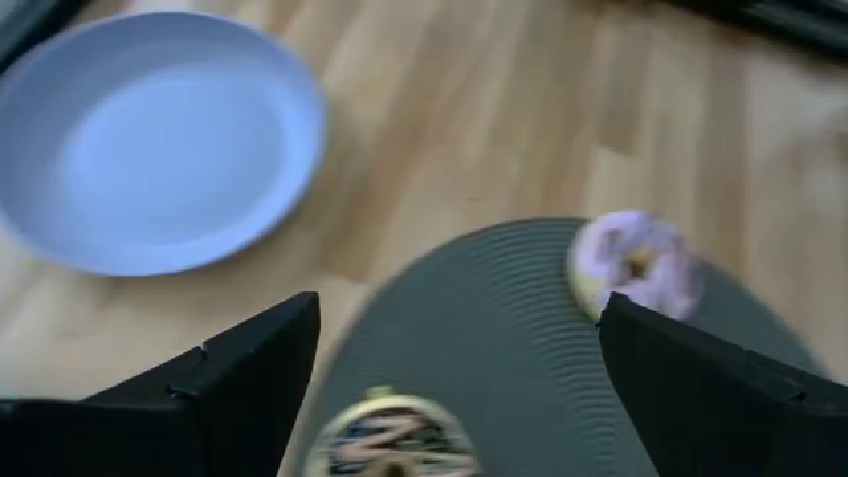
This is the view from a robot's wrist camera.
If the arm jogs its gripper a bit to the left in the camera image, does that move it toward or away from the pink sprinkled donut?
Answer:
away from
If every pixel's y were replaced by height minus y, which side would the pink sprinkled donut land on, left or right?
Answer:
right
